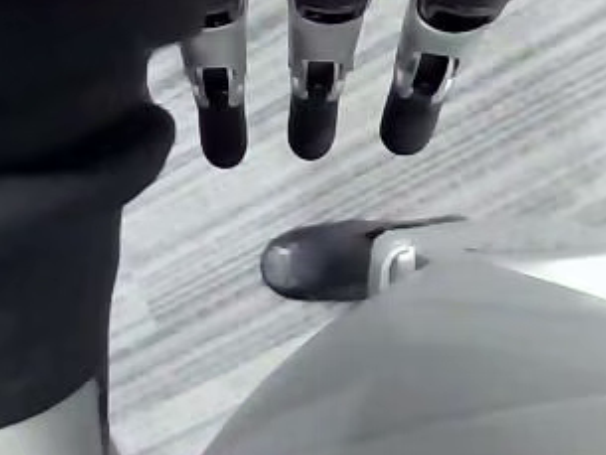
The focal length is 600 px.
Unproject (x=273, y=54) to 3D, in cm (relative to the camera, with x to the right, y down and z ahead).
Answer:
(-2.8, -15.1, 52.5)

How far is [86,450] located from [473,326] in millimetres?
109

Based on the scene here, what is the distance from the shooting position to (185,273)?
0.537 metres

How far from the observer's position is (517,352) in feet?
0.457

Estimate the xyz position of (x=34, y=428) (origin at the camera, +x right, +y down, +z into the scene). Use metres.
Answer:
(-0.034, 0.025, 0.073)

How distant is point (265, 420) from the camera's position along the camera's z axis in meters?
0.120

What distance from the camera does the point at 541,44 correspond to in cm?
48.5

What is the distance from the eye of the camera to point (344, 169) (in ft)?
1.684

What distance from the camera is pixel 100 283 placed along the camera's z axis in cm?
7.1

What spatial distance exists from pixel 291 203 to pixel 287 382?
14.51 inches

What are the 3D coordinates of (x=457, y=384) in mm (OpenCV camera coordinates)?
(32, 33, 124)

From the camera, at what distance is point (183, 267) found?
53.8 cm

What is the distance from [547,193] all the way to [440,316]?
13.73 inches

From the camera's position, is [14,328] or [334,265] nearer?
[14,328]

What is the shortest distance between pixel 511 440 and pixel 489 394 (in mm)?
21

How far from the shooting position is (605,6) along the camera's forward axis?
0.476 metres

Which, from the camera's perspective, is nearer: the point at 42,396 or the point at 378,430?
the point at 42,396

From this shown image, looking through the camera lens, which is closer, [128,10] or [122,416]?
[128,10]

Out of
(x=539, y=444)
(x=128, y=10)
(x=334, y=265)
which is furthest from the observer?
(x=334, y=265)

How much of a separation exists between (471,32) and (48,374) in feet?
0.326

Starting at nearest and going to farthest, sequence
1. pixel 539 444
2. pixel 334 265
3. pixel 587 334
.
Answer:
pixel 539 444 → pixel 587 334 → pixel 334 265

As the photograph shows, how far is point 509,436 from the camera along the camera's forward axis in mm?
98

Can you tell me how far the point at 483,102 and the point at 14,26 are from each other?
48.6cm
